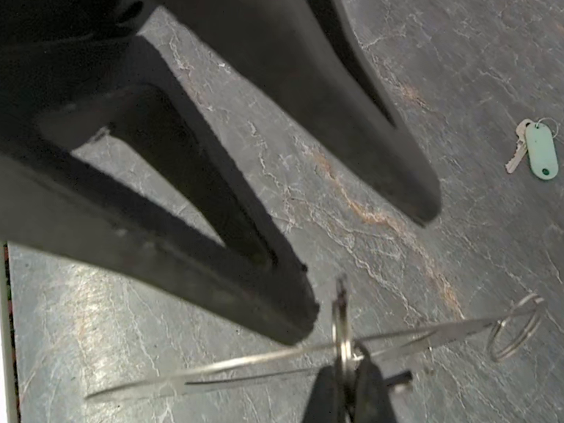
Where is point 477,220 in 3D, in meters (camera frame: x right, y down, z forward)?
(0.156, 0.006, 0.381)

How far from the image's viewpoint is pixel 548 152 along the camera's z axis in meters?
0.391

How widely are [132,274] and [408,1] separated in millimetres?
438

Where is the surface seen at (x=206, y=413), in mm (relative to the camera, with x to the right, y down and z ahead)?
(-46, 120, 361)

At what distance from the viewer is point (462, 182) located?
1.285 feet

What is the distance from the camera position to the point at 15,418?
1.248ft

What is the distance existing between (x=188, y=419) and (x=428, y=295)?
181 millimetres

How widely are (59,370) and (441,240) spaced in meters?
0.284

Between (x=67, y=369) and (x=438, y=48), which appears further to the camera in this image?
(x=438, y=48)

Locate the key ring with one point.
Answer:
(228,369)

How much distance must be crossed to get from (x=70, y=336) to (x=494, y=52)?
1.345 ft

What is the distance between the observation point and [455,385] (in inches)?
13.70

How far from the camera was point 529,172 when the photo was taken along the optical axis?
0.388m

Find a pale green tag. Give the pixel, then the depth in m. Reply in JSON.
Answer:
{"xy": [540, 149], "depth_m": 0.391}

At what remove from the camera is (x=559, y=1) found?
0.440 m

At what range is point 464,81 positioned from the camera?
421mm

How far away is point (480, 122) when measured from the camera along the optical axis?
1.335 feet
